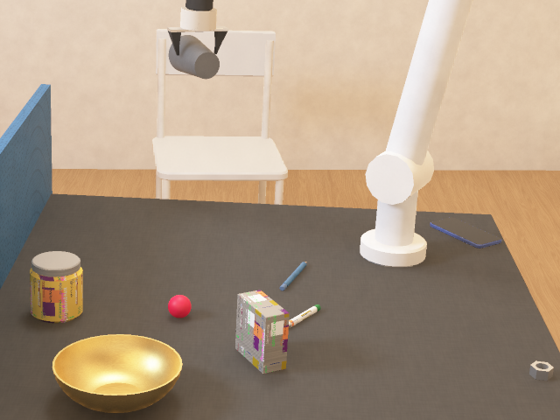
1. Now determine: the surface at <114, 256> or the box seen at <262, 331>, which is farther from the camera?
the surface at <114, 256>
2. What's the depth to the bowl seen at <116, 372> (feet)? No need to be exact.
6 ft
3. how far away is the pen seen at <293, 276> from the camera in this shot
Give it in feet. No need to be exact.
7 ft
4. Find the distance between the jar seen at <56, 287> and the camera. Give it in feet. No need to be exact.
6 ft
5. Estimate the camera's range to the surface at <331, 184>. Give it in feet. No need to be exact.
17 ft
